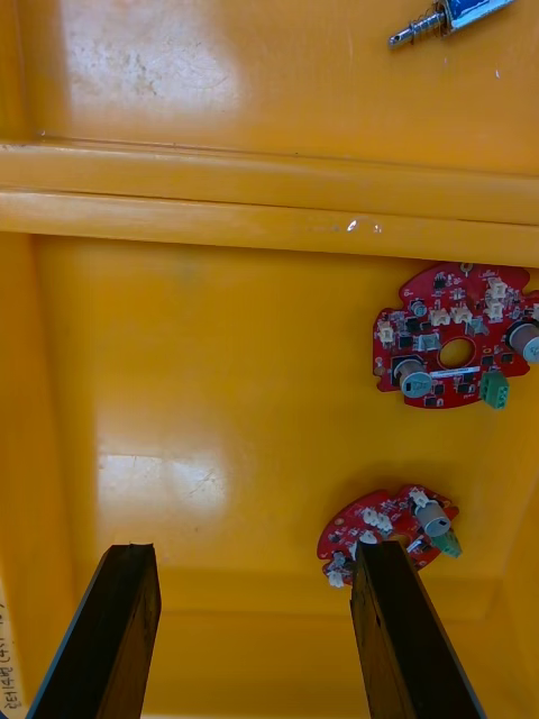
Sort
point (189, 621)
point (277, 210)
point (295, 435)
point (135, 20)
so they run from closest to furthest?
point (277, 210)
point (135, 20)
point (295, 435)
point (189, 621)

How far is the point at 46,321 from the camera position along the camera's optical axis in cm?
23.8

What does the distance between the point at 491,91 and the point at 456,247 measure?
96 millimetres

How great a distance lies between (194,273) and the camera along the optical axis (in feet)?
0.75

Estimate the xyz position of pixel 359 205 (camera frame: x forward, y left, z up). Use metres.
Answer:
(0.157, -0.036, 0.051)

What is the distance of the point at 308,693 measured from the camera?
28.1cm

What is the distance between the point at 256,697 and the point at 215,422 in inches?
7.11

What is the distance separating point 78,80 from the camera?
19.9 centimetres

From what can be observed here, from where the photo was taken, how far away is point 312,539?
0.29m

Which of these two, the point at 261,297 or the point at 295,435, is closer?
the point at 261,297

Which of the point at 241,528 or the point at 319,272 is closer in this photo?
the point at 319,272

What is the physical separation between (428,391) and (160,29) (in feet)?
0.73

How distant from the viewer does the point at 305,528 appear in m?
0.29

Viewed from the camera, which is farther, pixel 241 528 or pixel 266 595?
pixel 266 595

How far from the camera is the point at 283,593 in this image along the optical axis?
31.1 cm

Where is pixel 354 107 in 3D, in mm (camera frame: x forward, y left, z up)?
(203, -44, 112)

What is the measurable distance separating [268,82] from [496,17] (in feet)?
0.34

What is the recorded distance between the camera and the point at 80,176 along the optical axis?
15.4cm

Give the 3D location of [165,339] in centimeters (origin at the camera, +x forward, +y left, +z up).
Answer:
(24.2, 5.1, 0.5)

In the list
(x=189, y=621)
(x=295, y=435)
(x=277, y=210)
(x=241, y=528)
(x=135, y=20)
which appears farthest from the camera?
(x=189, y=621)

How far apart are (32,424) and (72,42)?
187 millimetres

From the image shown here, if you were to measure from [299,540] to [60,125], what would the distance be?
27.8cm

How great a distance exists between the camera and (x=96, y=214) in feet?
0.52
